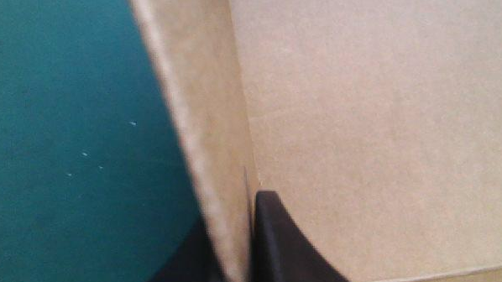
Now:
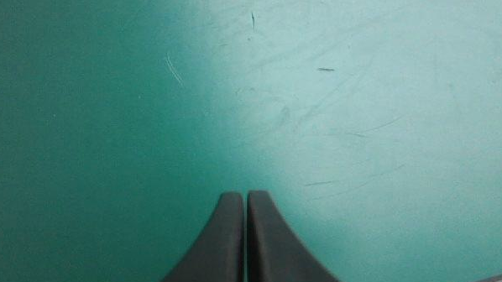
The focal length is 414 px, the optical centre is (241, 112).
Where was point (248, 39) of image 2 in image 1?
out of view
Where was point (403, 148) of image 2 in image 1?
out of view
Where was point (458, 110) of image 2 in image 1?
out of view
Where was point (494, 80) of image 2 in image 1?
out of view
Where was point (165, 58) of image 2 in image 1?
out of view
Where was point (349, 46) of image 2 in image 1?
out of view
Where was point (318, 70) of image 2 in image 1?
out of view
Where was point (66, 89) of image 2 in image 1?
out of view
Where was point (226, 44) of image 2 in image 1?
out of view
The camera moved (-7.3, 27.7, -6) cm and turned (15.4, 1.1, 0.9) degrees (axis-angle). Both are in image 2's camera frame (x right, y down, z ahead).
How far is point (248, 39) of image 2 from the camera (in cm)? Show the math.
Match in image 1: out of view, so can't triangulate
Estimated depth ≈ 22.9 cm
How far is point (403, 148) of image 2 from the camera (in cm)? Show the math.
Match in image 1: out of view, so can't triangulate
Estimated depth ≈ 21.8 cm
